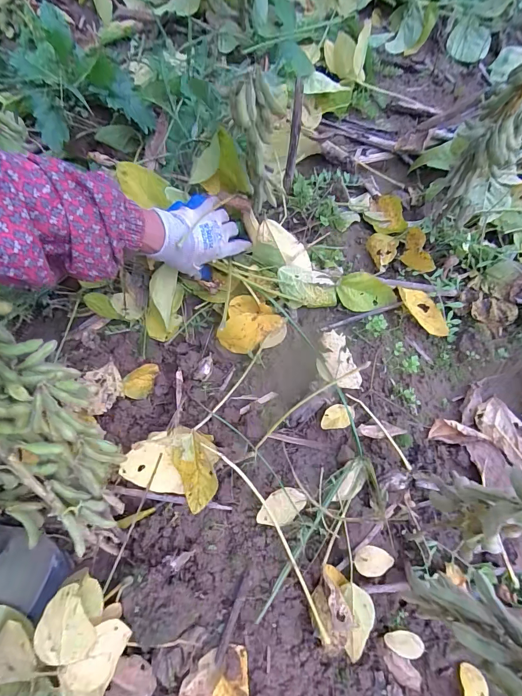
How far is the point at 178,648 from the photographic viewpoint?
0.400 metres

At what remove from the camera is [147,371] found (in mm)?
533

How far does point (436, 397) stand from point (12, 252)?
1.713 ft

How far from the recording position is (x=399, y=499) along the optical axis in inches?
17.42

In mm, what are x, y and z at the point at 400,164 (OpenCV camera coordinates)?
(289, -379, 726)

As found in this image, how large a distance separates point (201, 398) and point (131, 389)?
11.2 cm

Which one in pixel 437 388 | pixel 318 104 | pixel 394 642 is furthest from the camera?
pixel 318 104

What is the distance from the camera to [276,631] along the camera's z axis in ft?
1.352

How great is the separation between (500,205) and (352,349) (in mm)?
364

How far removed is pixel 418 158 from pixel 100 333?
679mm

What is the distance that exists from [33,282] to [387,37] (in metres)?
1.068

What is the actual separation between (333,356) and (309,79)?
0.576m

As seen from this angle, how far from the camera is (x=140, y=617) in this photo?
38.4 centimetres

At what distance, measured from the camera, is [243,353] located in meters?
0.521

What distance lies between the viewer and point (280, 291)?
510mm

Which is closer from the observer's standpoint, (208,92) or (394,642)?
(394,642)

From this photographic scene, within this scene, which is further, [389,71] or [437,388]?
[389,71]

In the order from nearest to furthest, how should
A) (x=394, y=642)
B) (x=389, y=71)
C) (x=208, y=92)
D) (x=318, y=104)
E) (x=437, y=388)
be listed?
(x=394, y=642) → (x=437, y=388) → (x=208, y=92) → (x=318, y=104) → (x=389, y=71)

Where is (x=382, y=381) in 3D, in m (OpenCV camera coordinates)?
(0.169, 0.046, 0.495)

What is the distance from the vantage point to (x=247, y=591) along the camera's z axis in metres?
0.422

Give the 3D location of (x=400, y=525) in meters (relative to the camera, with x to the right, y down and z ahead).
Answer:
(0.171, 0.217, 0.438)

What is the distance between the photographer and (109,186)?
0.344m
